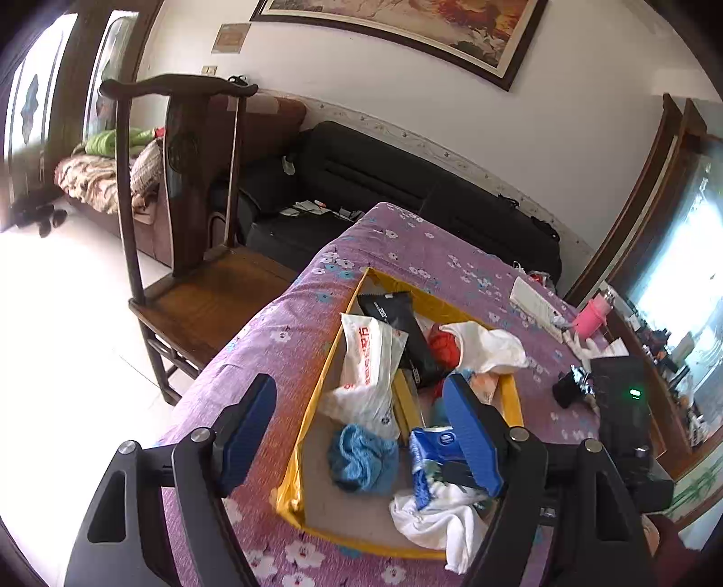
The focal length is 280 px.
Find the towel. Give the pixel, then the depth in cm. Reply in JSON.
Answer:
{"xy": [362, 458], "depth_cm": 17.2}

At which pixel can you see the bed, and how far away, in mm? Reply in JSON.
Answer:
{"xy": [407, 244], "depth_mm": 591}

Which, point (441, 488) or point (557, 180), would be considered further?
point (557, 180)

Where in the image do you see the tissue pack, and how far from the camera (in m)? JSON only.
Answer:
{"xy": [427, 456], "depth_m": 0.187}

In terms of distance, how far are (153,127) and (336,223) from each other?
201.2cm

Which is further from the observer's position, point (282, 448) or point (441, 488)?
point (282, 448)

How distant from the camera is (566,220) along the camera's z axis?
1.52 metres

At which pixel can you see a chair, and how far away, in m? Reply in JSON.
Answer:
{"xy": [199, 253], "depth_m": 0.671}

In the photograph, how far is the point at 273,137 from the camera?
50.67 inches

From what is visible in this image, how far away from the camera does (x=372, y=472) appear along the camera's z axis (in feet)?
0.56

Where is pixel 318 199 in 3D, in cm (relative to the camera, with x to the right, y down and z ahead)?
(-23.9, -59.3, 149.4)

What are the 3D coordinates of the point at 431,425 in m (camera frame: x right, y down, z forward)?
(0.071, 0.121, 0.252)

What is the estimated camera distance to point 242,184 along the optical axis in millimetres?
1121

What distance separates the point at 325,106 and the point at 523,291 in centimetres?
166.1

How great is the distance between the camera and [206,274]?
683 millimetres

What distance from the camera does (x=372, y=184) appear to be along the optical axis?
1.49 m

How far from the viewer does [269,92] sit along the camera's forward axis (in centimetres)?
147.6

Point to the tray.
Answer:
(312, 398)

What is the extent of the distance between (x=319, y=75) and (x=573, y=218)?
6.640ft

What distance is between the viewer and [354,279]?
397 mm

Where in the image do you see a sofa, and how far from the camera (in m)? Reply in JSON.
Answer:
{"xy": [384, 176], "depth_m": 1.476}

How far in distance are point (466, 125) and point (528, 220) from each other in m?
0.73

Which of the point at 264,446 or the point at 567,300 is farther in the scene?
the point at 567,300
